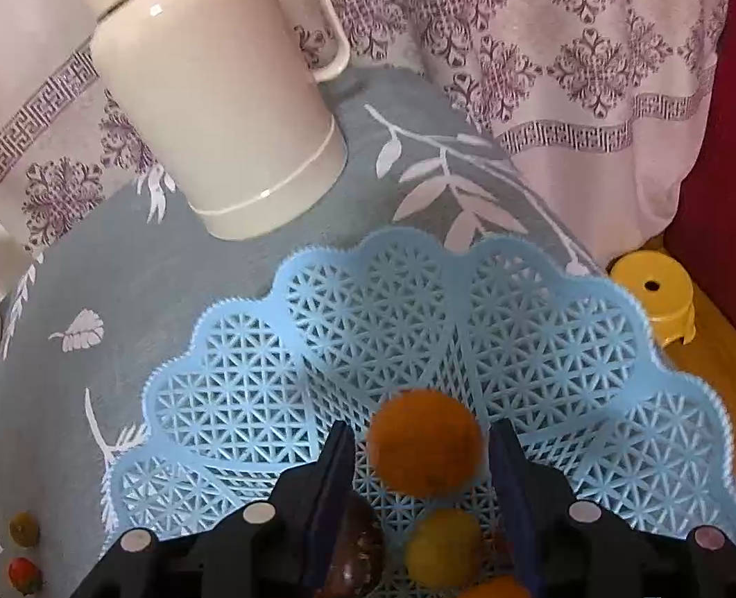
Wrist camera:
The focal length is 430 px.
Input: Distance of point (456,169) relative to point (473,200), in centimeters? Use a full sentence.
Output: As the crow flies, point (473,200) to point (456,169) is 3.3 cm.
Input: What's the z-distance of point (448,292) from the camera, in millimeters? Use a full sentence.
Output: The estimated depth of point (448,292) from the camera is 157 mm.
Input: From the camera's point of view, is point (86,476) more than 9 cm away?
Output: yes
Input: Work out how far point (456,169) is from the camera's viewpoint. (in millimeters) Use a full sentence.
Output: The distance from the camera to point (456,169) is 247 mm.
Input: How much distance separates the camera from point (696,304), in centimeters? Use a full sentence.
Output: Point (696,304) sits 82.7 cm from the camera.
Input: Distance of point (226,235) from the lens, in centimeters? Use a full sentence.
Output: Looking through the camera, point (226,235) is about 29.3 cm away.
